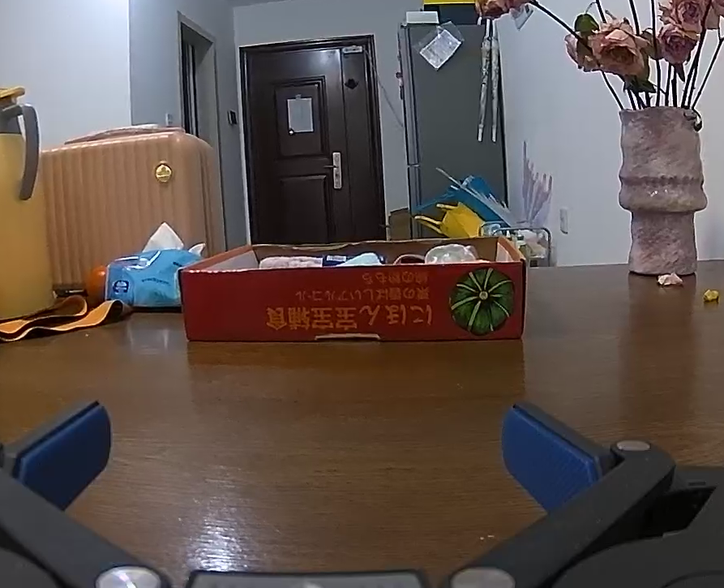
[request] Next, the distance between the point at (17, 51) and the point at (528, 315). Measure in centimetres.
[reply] About 340.9 centimetres apart.
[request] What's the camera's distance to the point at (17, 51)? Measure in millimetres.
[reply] 2863 millimetres.
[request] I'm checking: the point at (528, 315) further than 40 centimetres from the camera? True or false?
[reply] true
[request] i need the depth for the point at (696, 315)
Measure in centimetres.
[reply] Looks like 57.0 centimetres.
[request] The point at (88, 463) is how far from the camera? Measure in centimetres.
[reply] Depth: 11.3 centimetres.
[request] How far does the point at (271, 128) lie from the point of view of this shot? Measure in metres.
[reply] 5.109 metres, roughly.
